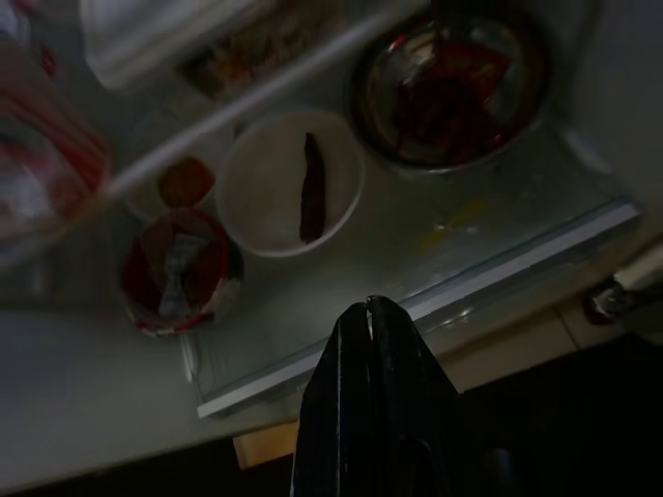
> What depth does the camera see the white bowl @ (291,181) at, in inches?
16.5
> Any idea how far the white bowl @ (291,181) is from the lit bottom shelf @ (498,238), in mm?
202
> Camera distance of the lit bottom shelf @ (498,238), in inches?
14.1
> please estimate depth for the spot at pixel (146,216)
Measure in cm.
43.5
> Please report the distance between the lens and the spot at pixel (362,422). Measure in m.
0.069
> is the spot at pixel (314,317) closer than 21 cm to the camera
No.
